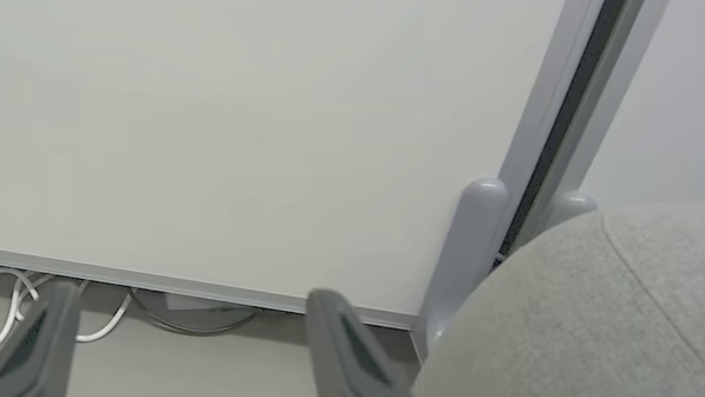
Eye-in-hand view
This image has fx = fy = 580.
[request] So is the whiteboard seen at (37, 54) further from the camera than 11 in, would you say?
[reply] Yep.
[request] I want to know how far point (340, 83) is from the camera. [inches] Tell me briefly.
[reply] Along the camera's viewing axis, point (340, 83) is 21.0 in out.
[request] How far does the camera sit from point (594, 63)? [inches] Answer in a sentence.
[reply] The distance from the camera to point (594, 63) comes out to 21.9 in.
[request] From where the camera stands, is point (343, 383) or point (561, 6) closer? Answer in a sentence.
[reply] Of point (343, 383) and point (561, 6), the shallower in depth is point (343, 383).
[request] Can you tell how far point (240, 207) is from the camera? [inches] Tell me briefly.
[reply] Point (240, 207) is at a depth of 22.6 in.
